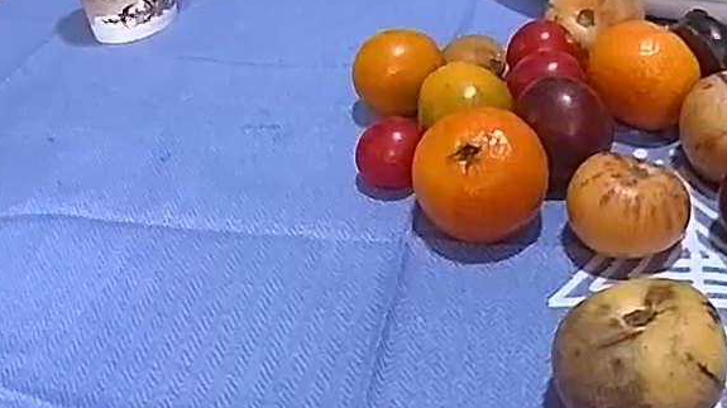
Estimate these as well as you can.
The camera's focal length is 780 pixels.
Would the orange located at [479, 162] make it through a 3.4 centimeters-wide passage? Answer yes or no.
No.

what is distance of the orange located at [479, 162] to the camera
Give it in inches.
9.6 inches.

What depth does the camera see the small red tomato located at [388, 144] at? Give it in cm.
27.8 centimeters.

